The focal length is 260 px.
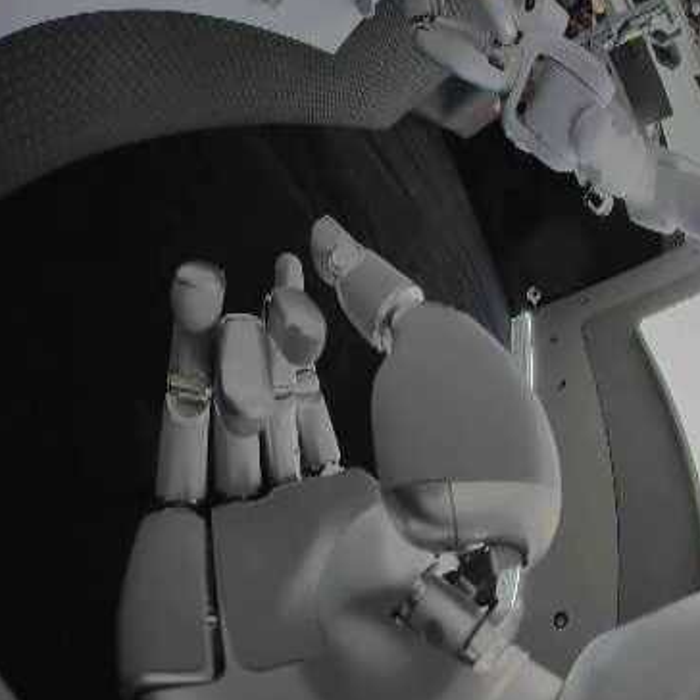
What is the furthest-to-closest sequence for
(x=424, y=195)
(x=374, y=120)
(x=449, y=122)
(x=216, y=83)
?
(x=424, y=195) > (x=449, y=122) > (x=374, y=120) > (x=216, y=83)

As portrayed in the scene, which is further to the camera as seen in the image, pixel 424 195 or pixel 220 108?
pixel 424 195

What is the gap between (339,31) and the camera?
0.767 feet

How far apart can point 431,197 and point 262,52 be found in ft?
6.31

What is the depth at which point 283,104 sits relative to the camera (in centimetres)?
32.6

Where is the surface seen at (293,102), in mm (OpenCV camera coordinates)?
(-90, -318, 336)

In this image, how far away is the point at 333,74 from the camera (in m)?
0.32

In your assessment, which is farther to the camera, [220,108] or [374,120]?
[374,120]

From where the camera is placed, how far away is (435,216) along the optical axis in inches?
73.90

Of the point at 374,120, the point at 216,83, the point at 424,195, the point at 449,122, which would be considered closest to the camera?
the point at 216,83

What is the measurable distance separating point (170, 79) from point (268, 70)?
0.13 metres

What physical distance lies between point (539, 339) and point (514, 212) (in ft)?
4.35

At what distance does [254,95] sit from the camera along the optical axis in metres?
0.27

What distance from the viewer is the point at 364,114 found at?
0.53 m

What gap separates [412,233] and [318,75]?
1412mm

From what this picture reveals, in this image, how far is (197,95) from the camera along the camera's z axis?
0.664 feet

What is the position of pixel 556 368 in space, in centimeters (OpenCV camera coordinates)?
(241.7, 22.0, 249.9)

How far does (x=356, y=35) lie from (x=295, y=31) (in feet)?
0.38

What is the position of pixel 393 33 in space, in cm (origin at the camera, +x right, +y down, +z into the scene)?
(7.3, -39.9, 28.6)

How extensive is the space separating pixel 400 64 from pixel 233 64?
0.36 meters

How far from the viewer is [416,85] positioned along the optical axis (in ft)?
1.68

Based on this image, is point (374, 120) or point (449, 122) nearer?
point (374, 120)

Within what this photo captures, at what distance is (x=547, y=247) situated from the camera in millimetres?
2562
